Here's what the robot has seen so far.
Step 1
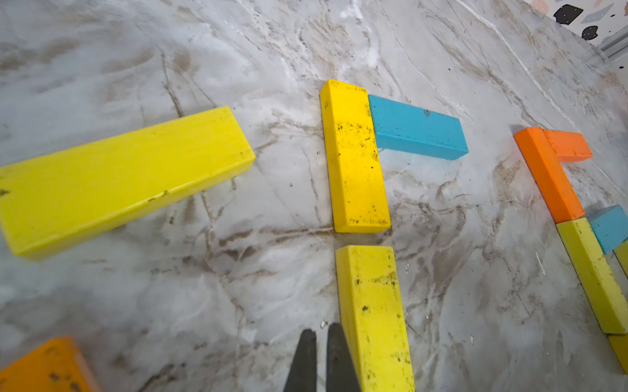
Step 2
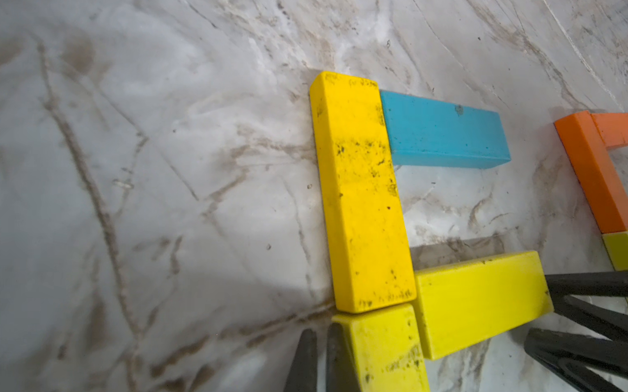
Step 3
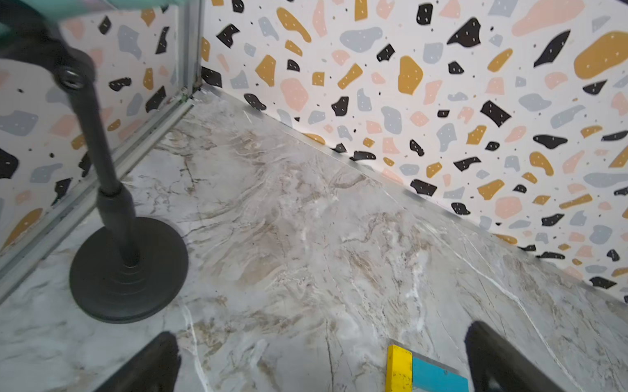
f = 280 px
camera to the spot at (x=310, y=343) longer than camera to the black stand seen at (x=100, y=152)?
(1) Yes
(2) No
1
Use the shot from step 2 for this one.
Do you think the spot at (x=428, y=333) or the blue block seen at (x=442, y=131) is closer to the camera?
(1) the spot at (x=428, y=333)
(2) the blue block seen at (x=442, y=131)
1
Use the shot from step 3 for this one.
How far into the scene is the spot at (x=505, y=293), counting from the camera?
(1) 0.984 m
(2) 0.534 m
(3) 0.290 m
2
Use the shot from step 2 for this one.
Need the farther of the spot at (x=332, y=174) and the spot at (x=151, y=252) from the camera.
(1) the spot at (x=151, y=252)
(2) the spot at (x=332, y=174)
2
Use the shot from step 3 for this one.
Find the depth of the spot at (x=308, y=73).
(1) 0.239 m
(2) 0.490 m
2
